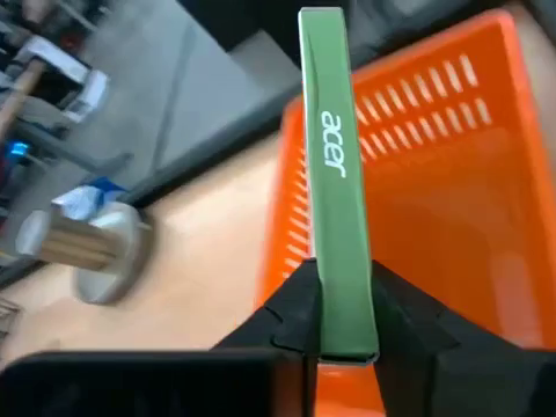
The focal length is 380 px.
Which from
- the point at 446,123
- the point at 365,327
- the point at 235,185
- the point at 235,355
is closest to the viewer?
the point at 235,355

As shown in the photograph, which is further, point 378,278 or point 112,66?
point 112,66

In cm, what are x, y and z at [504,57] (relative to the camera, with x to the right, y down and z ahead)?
(9.9, -6.6, 15.7)

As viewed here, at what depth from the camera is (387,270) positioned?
0.307 feet

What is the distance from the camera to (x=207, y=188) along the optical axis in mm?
341

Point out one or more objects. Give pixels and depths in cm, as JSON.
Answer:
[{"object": "thin green box", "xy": [335, 174], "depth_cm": 10.1}]

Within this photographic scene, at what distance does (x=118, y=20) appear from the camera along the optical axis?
4.25 m

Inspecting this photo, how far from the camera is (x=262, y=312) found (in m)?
0.07

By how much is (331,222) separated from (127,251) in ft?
0.94

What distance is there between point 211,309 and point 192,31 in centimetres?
329.2

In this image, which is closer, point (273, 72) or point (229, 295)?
point (229, 295)

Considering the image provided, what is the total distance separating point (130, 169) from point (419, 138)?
9.064 feet

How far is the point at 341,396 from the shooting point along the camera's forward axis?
6.86 inches

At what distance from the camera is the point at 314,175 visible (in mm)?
101

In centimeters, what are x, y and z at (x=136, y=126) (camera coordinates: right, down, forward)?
(-109.2, -63.2, 298.9)

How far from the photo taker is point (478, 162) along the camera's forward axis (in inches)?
7.19

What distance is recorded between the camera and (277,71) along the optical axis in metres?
2.04

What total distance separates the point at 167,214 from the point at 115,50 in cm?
440.8
